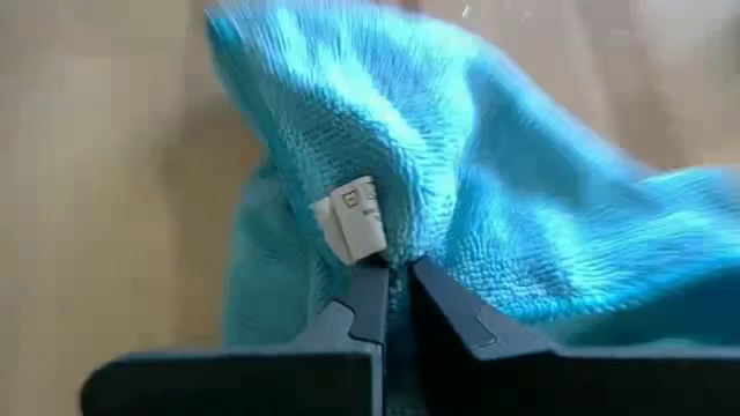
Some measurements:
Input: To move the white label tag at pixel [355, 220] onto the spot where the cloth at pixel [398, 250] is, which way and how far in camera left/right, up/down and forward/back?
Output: 1.1 centimetres to the right, 0.8 centimetres down, 0.2 centimetres back.
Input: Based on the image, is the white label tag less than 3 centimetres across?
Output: Yes.
